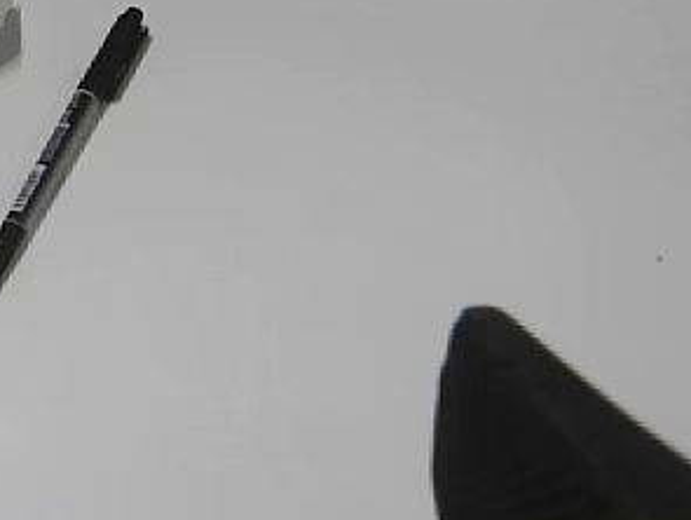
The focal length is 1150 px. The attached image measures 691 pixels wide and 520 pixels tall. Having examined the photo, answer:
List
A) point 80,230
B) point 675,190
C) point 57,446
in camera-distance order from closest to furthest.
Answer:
point 57,446 → point 80,230 → point 675,190

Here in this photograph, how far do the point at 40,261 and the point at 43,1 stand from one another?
0.128 metres

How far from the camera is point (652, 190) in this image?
440 mm

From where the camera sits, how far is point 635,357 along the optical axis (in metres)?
0.402

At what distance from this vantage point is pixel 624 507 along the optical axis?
0.088 m

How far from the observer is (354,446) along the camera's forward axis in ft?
1.216

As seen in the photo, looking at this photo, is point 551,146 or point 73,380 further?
point 551,146

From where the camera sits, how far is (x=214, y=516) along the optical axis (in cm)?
35.3

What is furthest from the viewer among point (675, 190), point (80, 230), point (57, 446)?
point (675, 190)

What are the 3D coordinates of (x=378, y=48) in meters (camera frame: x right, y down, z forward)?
(0.013, -0.085, 0.464)

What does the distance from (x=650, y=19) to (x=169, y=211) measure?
0.219 metres

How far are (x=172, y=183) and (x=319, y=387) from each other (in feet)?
0.312

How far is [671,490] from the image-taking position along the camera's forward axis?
3.56 inches

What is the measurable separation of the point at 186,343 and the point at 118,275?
0.035 metres

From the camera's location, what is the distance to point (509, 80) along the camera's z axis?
462mm

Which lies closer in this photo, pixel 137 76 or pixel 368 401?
pixel 368 401

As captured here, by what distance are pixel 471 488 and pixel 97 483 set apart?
0.845 feet

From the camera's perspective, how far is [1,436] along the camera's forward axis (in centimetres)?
35.7

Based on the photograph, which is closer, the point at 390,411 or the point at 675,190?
the point at 390,411

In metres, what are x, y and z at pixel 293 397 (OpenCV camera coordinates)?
(-0.017, 0.044, 0.377)

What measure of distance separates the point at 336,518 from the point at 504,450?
25.9 centimetres

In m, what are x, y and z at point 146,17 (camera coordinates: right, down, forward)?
(-0.081, -0.099, 0.460)

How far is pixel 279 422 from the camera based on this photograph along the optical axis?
0.372 metres
